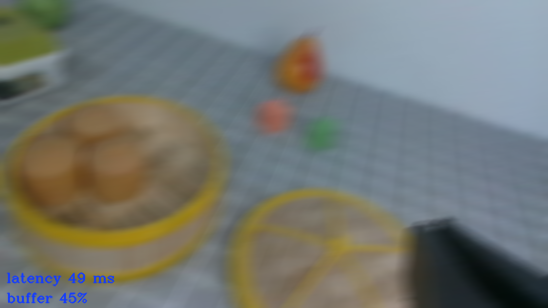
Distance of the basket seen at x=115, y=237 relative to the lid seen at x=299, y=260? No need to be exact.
18 cm
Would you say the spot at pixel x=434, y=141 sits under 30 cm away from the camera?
no
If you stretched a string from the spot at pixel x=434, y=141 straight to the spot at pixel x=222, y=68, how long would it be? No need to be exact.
41 cm
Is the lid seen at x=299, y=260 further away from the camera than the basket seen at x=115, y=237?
yes
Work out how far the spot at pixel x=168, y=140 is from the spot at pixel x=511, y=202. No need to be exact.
51 cm
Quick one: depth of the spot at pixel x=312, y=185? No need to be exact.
55 cm
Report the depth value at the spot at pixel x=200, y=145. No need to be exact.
52 cm
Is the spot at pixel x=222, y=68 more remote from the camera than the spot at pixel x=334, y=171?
yes
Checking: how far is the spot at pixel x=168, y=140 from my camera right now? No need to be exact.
53 cm
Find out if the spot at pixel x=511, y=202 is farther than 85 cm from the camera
no
